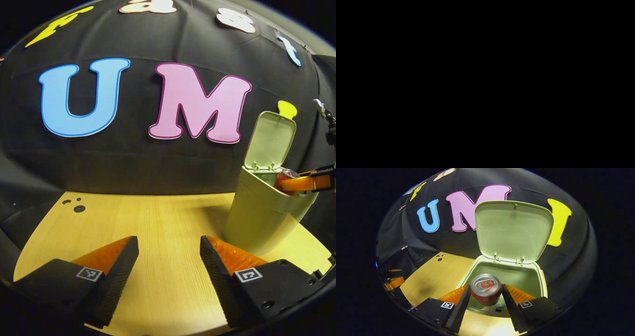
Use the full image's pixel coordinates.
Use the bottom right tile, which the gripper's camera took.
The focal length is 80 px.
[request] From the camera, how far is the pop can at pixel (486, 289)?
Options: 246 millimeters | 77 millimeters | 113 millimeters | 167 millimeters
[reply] 113 millimeters
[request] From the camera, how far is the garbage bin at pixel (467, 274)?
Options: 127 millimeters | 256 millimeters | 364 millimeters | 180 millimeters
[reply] 180 millimeters
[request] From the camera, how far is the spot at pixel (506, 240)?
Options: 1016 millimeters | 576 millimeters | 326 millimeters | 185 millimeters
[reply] 185 millimeters
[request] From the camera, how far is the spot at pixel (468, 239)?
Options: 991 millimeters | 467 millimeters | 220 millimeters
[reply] 467 millimeters
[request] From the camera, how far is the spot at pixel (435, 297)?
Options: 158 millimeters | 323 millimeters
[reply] 323 millimeters
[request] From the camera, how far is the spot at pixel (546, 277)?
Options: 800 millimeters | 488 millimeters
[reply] 488 millimeters
